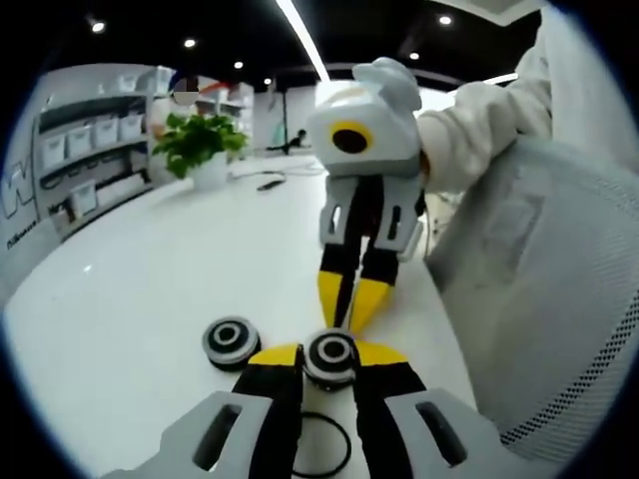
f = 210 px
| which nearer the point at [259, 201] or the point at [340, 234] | point at [340, 234] |
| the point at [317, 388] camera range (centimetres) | 11 |
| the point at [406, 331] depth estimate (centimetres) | 15 |
